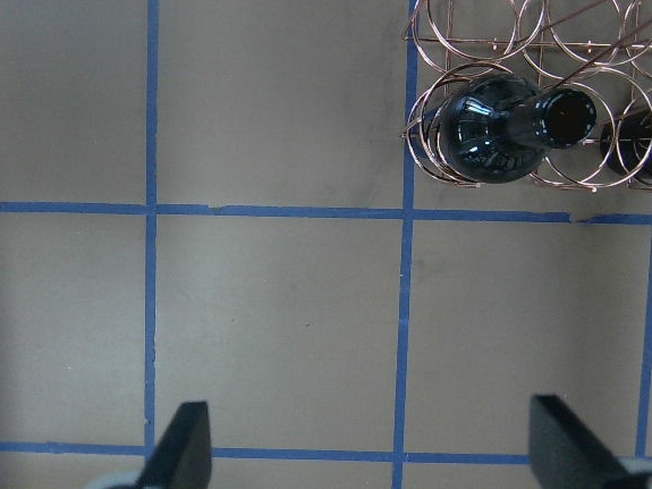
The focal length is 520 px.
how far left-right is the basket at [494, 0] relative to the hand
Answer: 14.3 cm to the right
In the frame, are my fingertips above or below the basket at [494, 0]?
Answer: below
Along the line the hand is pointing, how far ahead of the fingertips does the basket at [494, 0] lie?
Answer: 34.7 cm
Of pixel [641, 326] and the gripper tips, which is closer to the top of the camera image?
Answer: pixel [641, 326]
